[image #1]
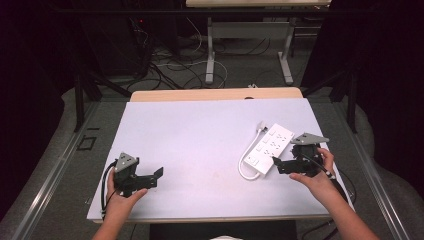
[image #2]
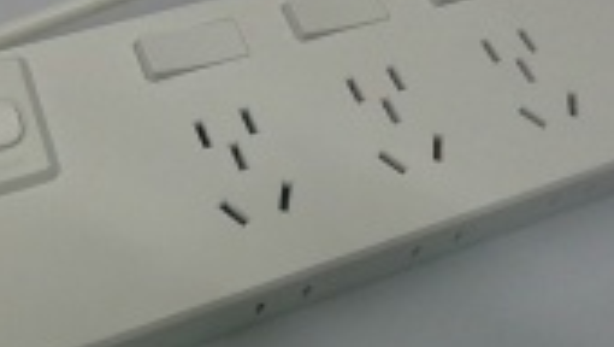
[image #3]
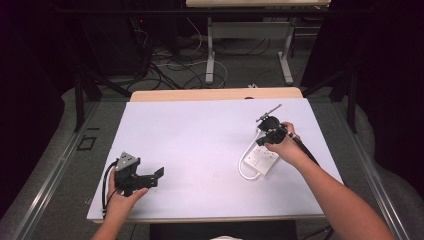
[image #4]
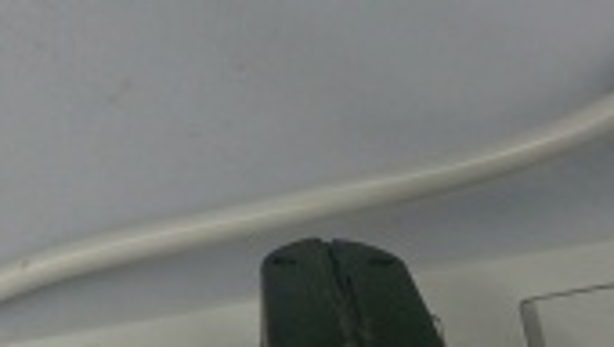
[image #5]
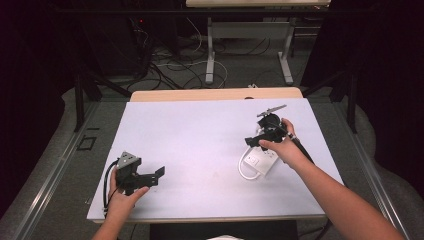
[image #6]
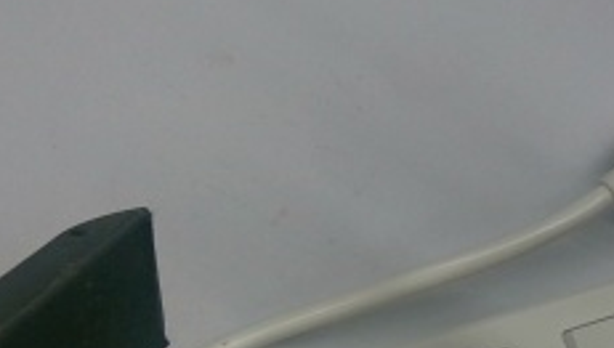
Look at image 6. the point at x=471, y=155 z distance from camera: 19.2 cm
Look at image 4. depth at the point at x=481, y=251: 16.6 cm
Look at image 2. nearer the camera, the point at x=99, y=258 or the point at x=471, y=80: The point at x=99, y=258
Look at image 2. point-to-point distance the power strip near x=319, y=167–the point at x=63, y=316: 7.2 cm
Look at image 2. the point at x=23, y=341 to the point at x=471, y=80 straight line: 13.5 cm
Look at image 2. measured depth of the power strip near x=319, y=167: 20.1 cm
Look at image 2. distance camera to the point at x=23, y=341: 16.9 cm
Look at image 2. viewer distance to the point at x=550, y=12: 23.9 cm
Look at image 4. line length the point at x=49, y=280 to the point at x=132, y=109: 4.2 cm
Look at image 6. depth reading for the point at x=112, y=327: 8.2 cm
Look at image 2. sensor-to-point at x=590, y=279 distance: 22.8 cm
